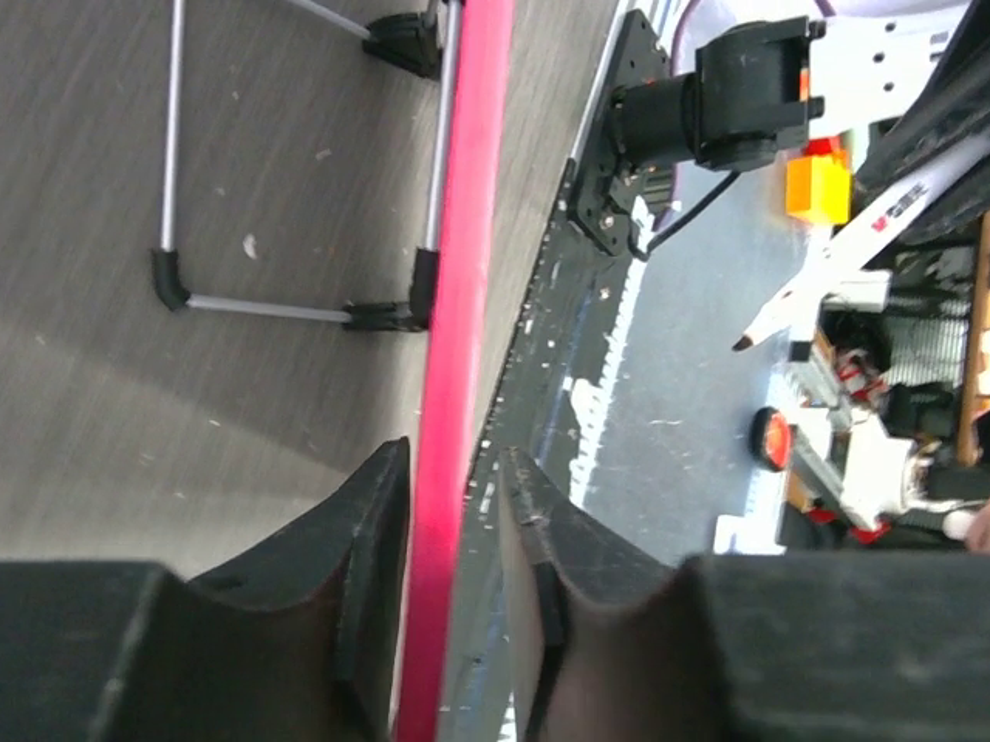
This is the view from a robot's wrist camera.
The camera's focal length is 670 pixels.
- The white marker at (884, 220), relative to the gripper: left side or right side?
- Right for the white marker at (884, 220).
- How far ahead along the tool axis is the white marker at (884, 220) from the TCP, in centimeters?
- 5.2 centimeters ahead.
